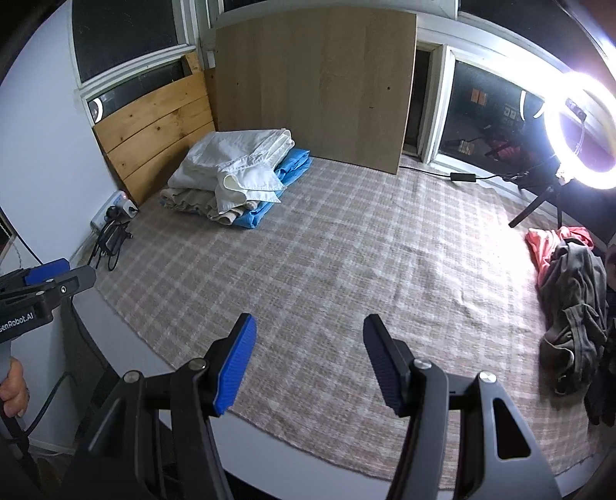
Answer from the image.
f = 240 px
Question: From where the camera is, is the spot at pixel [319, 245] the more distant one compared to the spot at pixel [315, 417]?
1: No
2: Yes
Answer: 2

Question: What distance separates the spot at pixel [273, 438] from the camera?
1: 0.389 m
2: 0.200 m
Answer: 2

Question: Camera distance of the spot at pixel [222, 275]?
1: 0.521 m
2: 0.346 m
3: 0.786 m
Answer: 2

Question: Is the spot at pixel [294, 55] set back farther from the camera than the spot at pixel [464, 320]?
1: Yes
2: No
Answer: 1

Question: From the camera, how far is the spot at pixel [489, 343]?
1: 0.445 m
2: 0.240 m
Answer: 2

